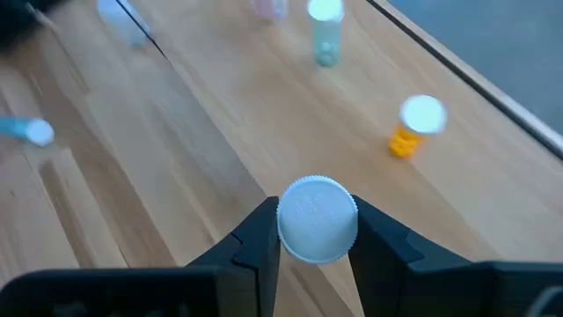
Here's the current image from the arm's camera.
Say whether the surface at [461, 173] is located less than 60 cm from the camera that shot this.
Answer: yes
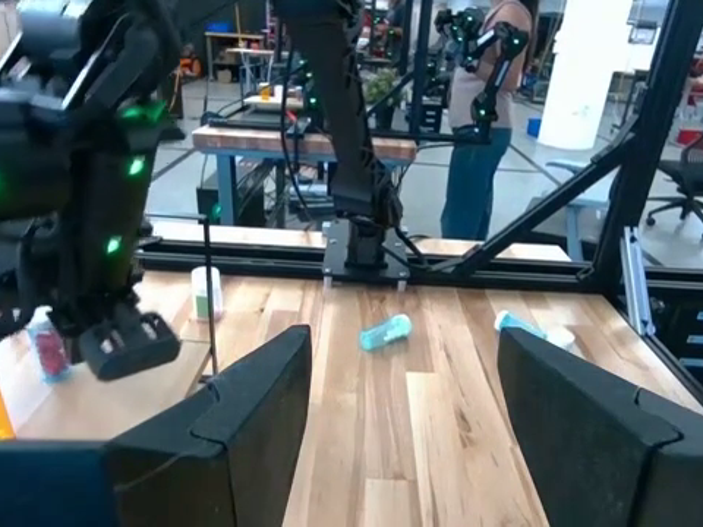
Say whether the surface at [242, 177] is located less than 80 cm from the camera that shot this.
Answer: no
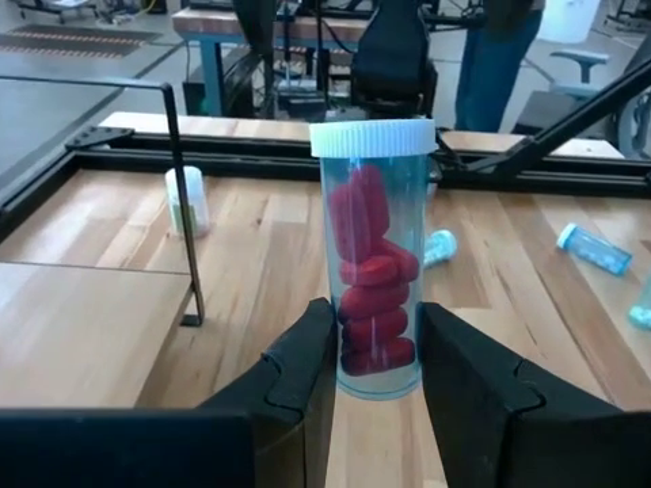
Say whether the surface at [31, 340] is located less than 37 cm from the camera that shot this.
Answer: yes
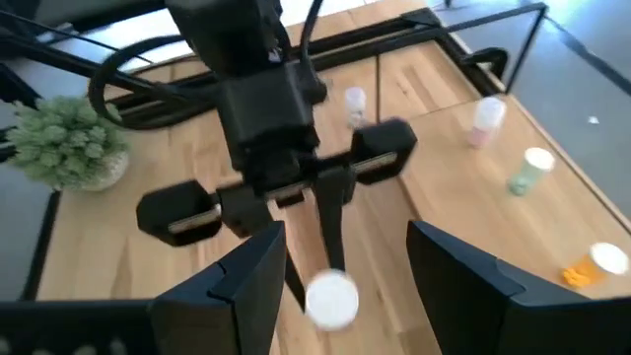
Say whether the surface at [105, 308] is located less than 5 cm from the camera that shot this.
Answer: yes
